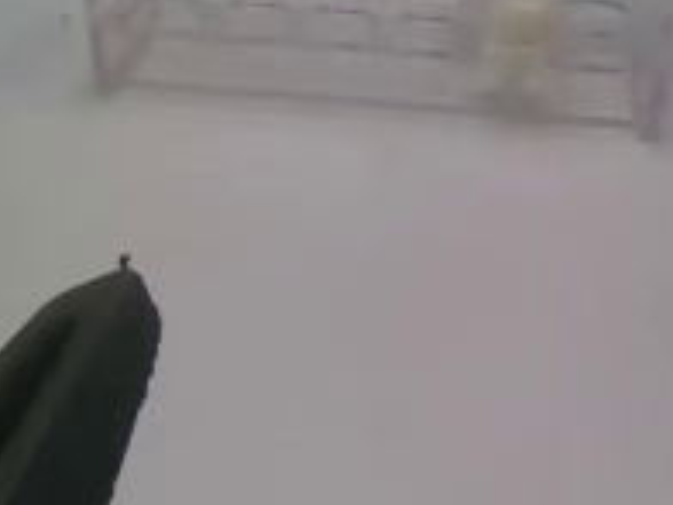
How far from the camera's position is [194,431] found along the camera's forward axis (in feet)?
1.066

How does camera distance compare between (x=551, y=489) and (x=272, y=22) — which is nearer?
(x=551, y=489)

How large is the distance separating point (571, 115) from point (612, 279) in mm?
117

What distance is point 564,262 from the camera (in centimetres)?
39.3

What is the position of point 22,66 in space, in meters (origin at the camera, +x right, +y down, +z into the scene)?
(-0.133, -0.078, 0.514)

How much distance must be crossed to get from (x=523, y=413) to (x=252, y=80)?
8.94 inches

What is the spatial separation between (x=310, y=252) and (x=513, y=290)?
0.073 m

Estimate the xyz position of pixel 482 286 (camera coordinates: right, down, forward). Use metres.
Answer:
(0.051, 0.012, 0.381)

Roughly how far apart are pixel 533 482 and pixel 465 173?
166 mm

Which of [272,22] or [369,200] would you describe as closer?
[369,200]

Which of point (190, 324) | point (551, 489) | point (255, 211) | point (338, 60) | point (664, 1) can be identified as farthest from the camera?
point (338, 60)

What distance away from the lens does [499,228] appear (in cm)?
41.1

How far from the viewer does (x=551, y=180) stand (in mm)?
439

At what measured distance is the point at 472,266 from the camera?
39.1 cm

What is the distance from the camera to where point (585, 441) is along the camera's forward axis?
0.318 meters

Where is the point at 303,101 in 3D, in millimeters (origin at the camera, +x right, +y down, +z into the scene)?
(-12, -63, 490)

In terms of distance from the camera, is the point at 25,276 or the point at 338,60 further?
the point at 338,60

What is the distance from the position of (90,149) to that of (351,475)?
20.4 centimetres

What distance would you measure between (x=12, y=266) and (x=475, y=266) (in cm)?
15.6

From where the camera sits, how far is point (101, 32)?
486mm

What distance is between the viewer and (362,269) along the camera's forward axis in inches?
15.32

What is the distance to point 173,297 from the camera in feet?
1.241

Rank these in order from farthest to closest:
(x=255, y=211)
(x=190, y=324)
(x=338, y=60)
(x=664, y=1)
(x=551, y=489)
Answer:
1. (x=338, y=60)
2. (x=664, y=1)
3. (x=255, y=211)
4. (x=190, y=324)
5. (x=551, y=489)
